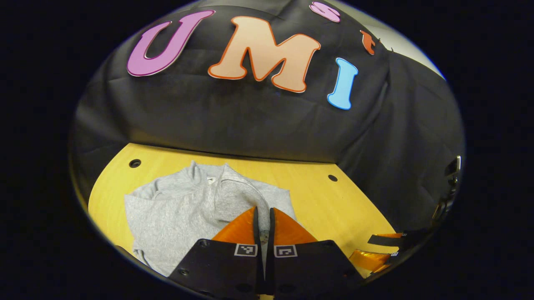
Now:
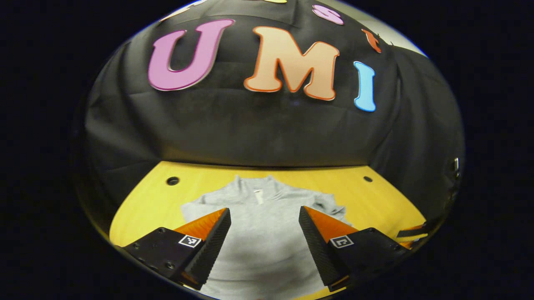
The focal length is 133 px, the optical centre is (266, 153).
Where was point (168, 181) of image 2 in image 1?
[131, 164]
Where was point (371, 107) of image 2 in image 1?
[346, 105]
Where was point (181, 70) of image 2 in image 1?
[154, 57]
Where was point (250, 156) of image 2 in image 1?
[208, 143]
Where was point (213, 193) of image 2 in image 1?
[166, 177]
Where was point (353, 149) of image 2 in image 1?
[321, 146]
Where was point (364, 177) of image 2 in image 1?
[329, 176]
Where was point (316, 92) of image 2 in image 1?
[284, 83]
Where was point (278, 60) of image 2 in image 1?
[247, 48]
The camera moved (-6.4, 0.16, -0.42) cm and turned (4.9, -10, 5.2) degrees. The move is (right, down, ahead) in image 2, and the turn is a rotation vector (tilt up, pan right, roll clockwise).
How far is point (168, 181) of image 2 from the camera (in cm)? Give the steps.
Match in image 1: (131, 164)
Lens distortion: too large to triangulate
Depth: about 34.6 cm
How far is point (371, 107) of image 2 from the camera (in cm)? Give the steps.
Match in image 1: (346, 105)
Lens distortion: too large to triangulate
Depth: about 42.7 cm
